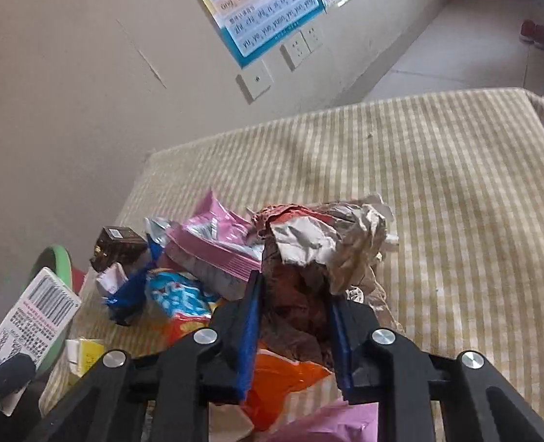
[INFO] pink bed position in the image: Not in this picture.
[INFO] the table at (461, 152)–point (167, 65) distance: 60.9 cm.
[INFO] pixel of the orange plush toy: No orange plush toy visible.
